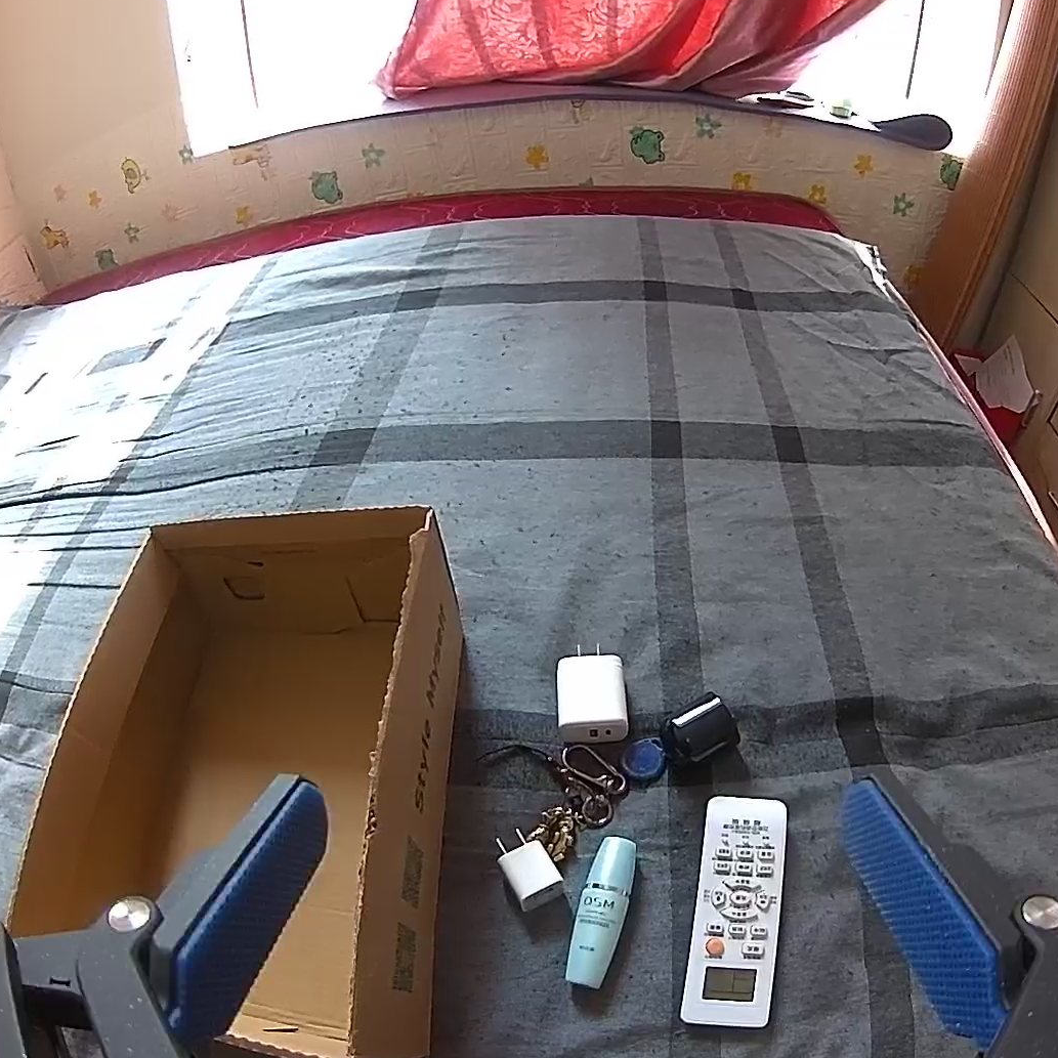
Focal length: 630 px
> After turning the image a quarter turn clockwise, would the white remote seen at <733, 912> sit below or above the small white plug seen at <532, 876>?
Below.
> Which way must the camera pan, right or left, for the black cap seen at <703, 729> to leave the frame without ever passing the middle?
Left.
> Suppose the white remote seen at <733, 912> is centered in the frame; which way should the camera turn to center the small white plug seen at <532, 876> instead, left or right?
Left.
